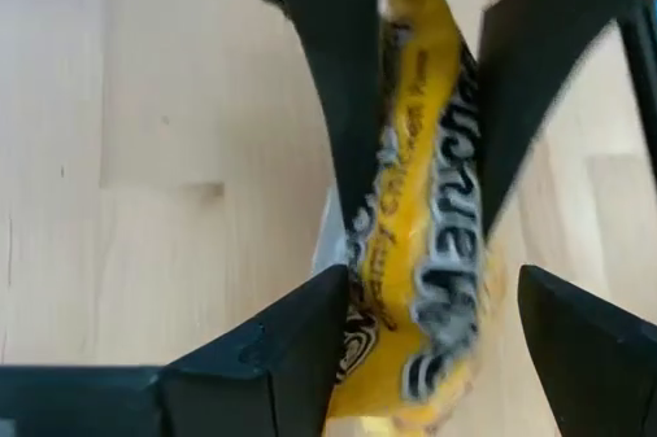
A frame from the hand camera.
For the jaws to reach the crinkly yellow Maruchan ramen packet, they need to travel 0 cm to the left, 1 cm up and 1 cm back.
